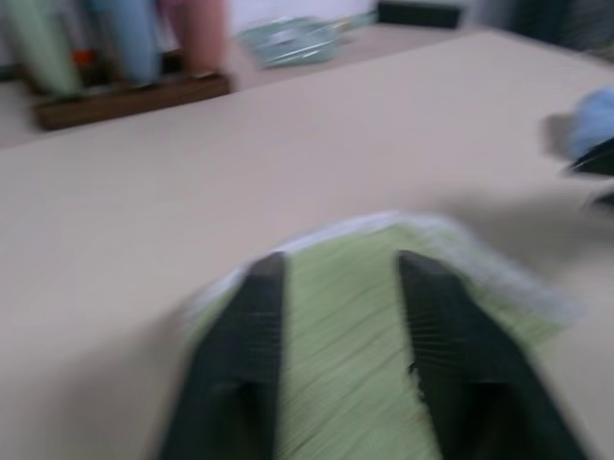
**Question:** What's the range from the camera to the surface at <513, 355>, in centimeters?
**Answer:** Roughly 6.8 centimeters.

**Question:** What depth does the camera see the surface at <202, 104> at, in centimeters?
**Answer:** Roughly 41.4 centimeters.

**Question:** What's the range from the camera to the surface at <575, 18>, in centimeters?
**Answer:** Roughly 91.1 centimeters.

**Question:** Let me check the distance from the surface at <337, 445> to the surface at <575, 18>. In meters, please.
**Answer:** Roughly 1.160 meters.

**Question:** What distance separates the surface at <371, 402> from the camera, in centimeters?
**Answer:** Roughly 17.6 centimeters.

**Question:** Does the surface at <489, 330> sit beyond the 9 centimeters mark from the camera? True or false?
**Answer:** False.

